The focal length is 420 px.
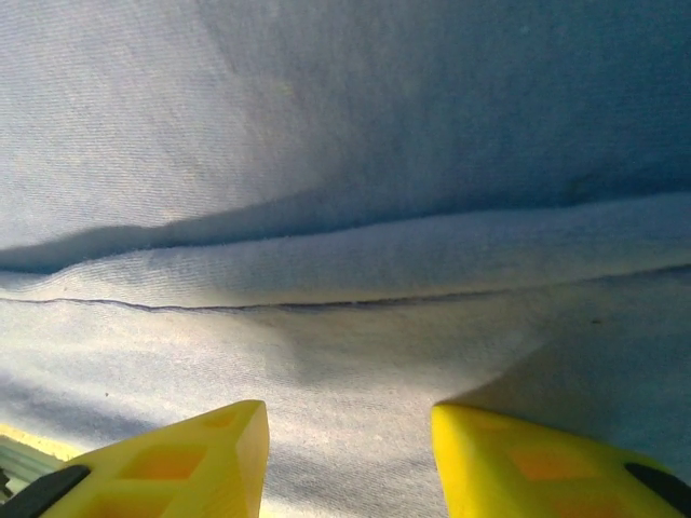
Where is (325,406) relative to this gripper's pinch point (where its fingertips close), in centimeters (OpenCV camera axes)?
(-0.7, 0.0, 1.0)

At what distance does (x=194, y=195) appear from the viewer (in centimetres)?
8.5

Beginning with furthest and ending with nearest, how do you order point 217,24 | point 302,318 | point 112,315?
point 112,315
point 302,318
point 217,24

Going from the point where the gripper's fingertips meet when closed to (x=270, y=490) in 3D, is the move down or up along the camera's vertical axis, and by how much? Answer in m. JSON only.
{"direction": "down", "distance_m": 0.037}

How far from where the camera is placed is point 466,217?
2.58 inches

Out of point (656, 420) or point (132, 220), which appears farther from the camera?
point (132, 220)

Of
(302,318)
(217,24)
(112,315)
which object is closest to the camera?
(217,24)

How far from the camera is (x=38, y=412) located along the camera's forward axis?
0.587 ft

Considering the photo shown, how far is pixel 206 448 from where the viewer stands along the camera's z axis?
0.227ft

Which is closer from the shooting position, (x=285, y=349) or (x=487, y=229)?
(x=487, y=229)

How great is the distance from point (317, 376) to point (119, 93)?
0.071m

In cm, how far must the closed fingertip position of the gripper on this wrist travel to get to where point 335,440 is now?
2.3

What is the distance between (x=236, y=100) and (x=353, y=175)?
0.023 meters

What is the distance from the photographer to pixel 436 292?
72 millimetres

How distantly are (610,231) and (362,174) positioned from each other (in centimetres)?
3.7

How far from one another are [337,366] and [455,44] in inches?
2.58

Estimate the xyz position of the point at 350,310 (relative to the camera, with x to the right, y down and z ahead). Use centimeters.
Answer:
(0.1, 0.9, 8.3)

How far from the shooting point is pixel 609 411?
0.236ft

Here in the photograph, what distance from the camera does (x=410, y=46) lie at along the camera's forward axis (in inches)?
2.19

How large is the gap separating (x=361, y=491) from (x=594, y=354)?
0.257ft

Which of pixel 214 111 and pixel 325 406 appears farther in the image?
pixel 325 406

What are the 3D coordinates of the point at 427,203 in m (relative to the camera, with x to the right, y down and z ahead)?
(0.013, -0.010, 0.068)

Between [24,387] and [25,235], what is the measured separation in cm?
8.7

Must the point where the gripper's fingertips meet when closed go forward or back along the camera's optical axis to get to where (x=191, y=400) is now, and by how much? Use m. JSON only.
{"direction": "forward", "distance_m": 0.034}

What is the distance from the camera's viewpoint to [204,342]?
0.357 ft

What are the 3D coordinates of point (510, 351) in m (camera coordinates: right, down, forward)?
(0.029, 0.015, 0.074)

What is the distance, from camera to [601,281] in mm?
61
